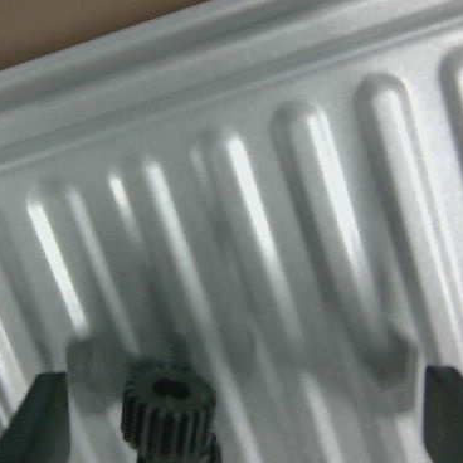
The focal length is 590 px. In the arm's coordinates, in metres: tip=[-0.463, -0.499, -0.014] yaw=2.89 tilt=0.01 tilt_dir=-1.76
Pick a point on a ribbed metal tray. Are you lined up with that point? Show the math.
Ribbed metal tray: at (312, 184)
Spot straight below the gripper: (241, 381)
Error right in the image ≈ 0.015 m
Error up in the image ≈ 0.057 m
Image right, in the arm's axes = (cos(yaw), sin(yaw)) = (cos(2.89), sin(2.89)) = (-0.969, 0.249)
Image up, in the arm's axes = (-sin(yaw), cos(yaw)) = (-0.249, -0.969)
Move = error right × image right + error up × image up = 0.015 × (-0.969, 0.249) + 0.057 × (-0.249, -0.969) = (-0.029, -0.051) m
Target = tip + move = (-0.463, -0.499) + (-0.029, -0.051) = (-0.492, -0.550) m
Length of the move = √((-0.029)² + (-0.051)²) = 0.059 m
Lined up (within 0.02 m)? 0.059 ≥ 0.02, so no
